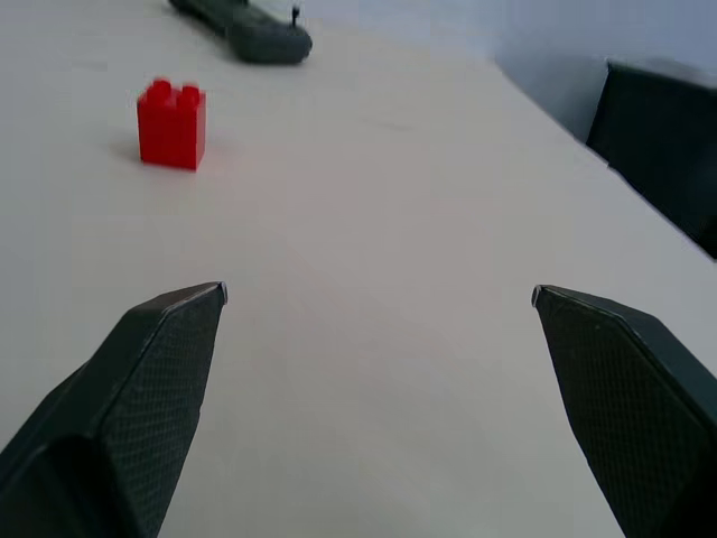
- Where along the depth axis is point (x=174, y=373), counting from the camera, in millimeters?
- 73 millimetres
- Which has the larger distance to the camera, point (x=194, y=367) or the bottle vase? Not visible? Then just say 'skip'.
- skip
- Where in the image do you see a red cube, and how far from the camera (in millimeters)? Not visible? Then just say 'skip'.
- (x=171, y=123), 243 millimetres
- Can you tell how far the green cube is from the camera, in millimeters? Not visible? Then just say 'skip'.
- skip
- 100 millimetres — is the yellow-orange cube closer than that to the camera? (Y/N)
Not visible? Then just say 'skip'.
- skip
